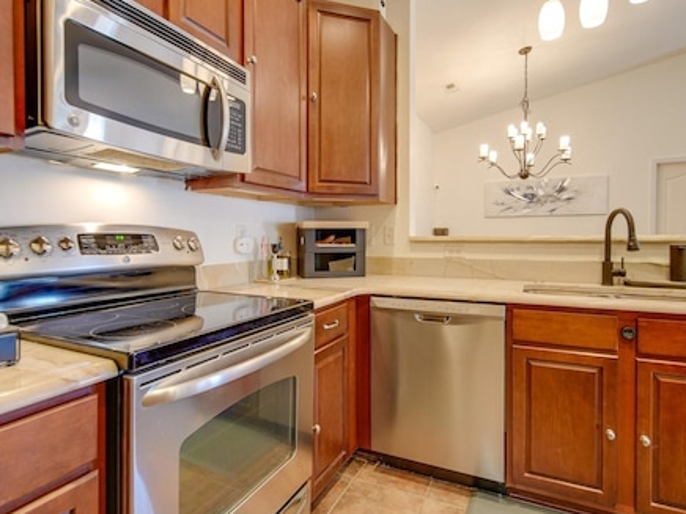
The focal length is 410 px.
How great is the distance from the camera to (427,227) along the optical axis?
5.64m

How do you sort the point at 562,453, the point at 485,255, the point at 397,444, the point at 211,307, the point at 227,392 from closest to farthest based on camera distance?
1. the point at 227,392
2. the point at 211,307
3. the point at 562,453
4. the point at 397,444
5. the point at 485,255

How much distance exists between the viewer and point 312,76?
2.07 metres

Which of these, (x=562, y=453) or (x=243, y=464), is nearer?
(x=243, y=464)

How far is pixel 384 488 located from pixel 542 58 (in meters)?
4.39

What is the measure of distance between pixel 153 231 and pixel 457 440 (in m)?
1.53

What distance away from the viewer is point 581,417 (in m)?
1.62

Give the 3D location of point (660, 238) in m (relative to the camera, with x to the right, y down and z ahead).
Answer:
(1.49, -0.09, 1.95)

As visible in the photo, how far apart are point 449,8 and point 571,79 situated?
3009mm

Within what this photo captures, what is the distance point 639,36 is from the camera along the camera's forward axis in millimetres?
4239

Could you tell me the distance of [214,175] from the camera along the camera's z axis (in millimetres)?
1642

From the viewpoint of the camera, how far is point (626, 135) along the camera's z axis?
516 centimetres

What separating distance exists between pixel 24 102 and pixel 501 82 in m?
4.99

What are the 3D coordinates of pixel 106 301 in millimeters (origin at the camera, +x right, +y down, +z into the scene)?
(-780, 141, 1354)

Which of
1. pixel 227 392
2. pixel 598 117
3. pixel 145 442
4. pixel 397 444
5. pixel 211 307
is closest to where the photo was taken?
pixel 145 442

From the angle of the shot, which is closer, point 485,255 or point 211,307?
point 211,307

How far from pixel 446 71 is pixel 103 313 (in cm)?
400

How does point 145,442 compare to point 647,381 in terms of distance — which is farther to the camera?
point 647,381

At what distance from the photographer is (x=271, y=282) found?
6.95 ft

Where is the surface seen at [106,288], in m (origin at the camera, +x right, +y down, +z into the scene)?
(-0.78, 0.10, 1.36)

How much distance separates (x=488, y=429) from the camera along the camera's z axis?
1776mm

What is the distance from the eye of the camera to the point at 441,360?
1827mm

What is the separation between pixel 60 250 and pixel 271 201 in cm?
119
